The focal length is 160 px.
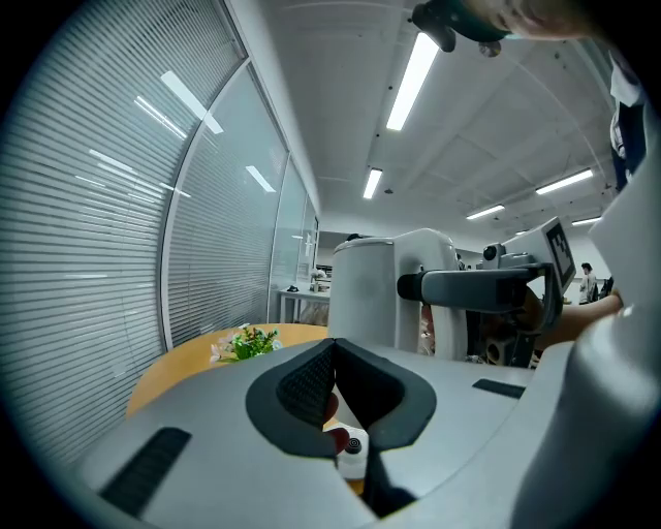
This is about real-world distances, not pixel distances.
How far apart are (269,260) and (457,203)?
17.869 ft

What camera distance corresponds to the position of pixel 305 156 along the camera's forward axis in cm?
202.5

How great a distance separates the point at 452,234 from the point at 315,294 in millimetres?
4710

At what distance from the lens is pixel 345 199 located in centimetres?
426.6

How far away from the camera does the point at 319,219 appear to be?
433.2 centimetres

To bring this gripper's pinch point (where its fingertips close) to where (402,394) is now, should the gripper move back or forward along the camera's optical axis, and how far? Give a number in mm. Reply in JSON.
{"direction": "back", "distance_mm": 57}

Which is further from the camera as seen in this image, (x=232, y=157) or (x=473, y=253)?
(x=473, y=253)

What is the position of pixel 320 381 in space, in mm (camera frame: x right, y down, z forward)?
(-7, 75, 85)

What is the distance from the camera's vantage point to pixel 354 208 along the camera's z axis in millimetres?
4273

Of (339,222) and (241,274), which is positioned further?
(339,222)

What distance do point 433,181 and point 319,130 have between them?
299.0 cm

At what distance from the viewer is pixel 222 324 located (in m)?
0.828

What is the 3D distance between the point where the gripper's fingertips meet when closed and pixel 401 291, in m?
0.078

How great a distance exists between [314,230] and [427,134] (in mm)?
3055

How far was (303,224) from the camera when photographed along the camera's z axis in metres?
2.534

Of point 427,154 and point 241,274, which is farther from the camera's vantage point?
point 427,154

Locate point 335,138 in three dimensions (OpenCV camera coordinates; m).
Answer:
(0.062, -2.274, 2.386)

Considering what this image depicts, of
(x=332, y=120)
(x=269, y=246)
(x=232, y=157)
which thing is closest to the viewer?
(x=232, y=157)

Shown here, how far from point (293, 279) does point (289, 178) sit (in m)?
1.437

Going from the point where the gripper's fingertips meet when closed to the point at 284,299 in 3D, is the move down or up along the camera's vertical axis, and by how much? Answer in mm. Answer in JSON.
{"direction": "down", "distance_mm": 366}

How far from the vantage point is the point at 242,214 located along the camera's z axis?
3.031 feet

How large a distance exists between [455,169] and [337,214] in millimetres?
3205

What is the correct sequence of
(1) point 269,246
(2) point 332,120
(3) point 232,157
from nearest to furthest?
(3) point 232,157 < (1) point 269,246 < (2) point 332,120

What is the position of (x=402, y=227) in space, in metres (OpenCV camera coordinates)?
(2.038, -1.056, 4.230)

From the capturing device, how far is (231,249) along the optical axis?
880 millimetres

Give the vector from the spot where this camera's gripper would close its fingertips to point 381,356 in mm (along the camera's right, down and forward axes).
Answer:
(21, 0, -31)

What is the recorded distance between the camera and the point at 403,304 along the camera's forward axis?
0.161 m
